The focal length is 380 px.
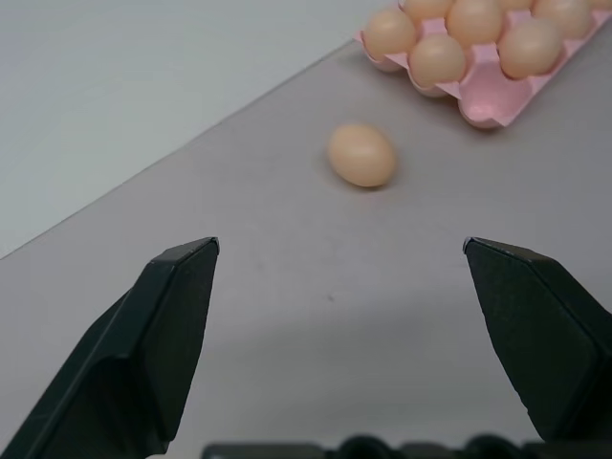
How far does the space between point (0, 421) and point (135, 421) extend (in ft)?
0.70

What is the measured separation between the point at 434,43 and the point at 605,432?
0.26 metres

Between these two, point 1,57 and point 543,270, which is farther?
point 1,57

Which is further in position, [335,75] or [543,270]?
[335,75]

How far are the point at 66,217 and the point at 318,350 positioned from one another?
0.20m

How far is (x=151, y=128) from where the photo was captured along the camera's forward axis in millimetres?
300

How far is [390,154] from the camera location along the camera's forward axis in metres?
0.24

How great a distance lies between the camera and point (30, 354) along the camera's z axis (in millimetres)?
224

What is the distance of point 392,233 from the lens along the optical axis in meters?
0.24

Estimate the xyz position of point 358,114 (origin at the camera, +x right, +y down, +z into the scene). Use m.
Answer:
(0.041, -0.091, 0.292)

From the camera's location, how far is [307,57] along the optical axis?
0.33 metres

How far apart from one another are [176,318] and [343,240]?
17.8cm

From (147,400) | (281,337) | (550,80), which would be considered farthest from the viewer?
(550,80)

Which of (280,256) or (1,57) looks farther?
(1,57)

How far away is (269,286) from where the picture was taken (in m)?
0.23

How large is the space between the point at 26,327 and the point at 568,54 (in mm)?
409

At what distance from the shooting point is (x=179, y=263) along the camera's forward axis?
7.6cm

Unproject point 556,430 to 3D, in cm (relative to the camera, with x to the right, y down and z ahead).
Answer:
(4.5, 3.6, 6.7)

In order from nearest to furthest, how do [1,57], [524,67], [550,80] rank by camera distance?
[524,67] < [550,80] < [1,57]

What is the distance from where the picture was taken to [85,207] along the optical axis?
0.27m

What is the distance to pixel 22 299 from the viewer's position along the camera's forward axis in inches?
9.48

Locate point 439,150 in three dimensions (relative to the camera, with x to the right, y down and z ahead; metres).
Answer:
(0.097, -0.059, 0.271)
